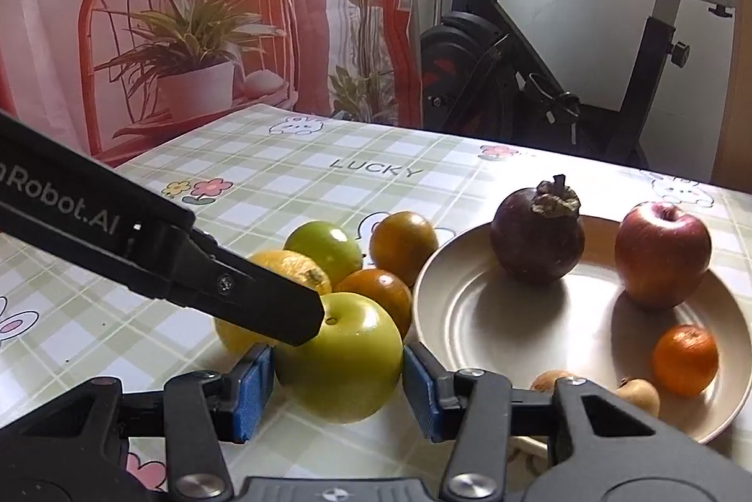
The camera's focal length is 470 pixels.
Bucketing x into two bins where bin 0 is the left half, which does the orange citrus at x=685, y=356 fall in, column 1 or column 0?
Column 1

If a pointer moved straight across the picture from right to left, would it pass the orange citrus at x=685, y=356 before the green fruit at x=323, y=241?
Yes

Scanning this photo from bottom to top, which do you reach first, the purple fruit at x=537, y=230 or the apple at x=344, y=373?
The apple

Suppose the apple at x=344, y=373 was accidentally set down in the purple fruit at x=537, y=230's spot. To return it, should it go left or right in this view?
Left

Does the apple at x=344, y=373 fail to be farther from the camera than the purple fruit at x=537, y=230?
Yes

